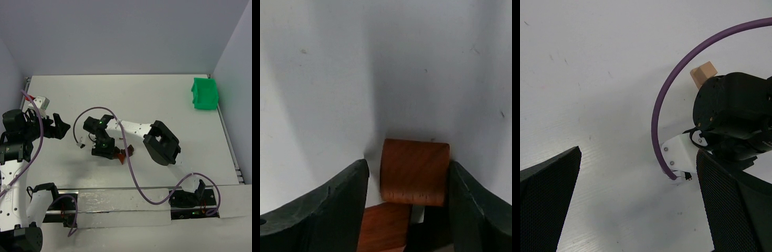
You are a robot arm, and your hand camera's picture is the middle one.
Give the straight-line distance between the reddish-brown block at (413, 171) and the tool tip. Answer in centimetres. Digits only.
1.8
